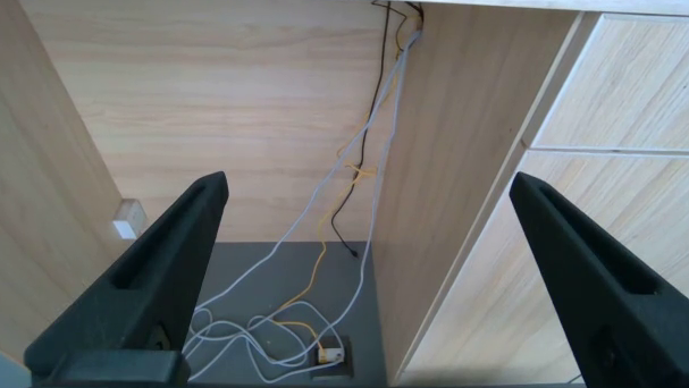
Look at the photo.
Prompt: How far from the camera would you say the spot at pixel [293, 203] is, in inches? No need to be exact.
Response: Approx. 44 inches

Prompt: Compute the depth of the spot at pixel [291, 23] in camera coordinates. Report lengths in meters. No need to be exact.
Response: Approx. 0.77 meters

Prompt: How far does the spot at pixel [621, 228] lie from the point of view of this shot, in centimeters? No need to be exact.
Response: Approx. 46 centimeters

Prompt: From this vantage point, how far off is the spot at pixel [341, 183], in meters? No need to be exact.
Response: Approx. 1.07 meters

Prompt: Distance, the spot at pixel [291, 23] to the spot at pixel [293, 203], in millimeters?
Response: Approx. 514 millimeters

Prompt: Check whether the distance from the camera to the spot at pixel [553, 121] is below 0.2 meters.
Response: No

